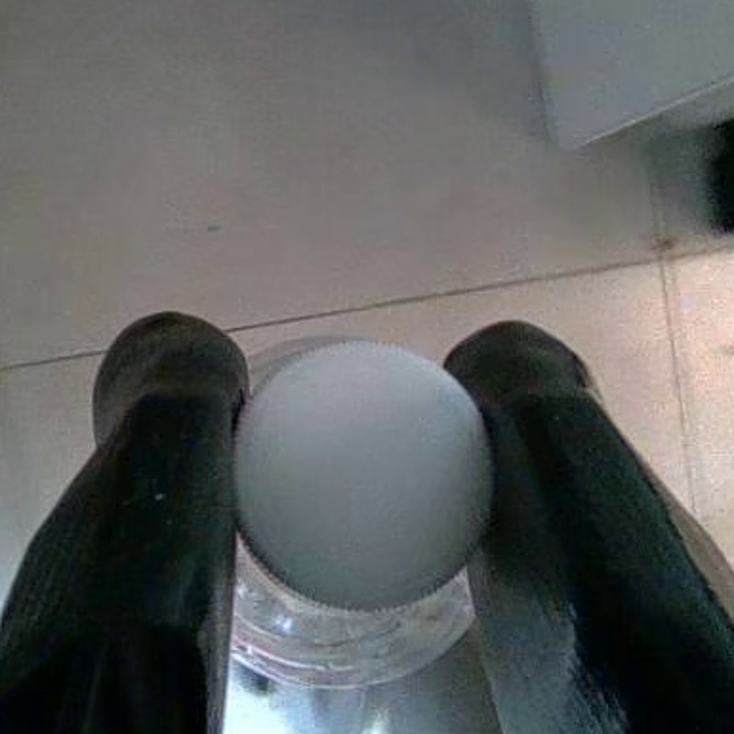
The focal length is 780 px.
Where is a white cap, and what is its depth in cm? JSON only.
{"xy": [363, 464], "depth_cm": 8.0}
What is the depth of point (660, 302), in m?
0.70
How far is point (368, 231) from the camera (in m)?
0.67
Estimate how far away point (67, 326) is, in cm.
64.7
